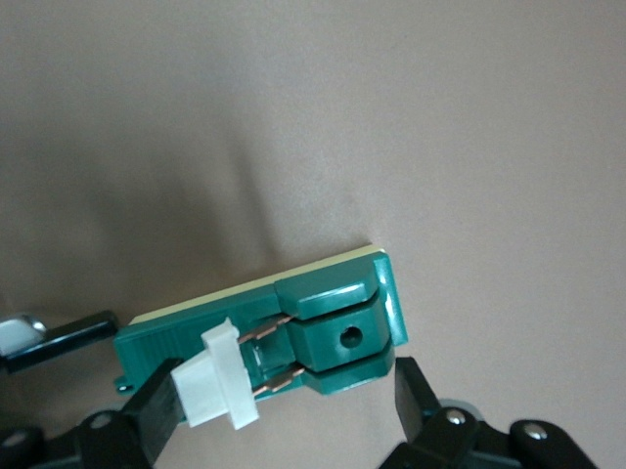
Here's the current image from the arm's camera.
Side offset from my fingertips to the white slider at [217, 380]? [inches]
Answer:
1.0 in left
